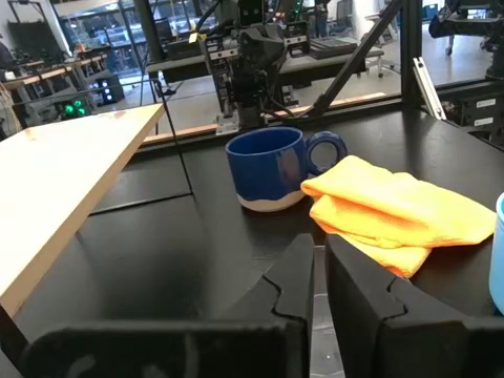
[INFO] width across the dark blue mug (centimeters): 15.8
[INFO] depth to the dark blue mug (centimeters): 41.7
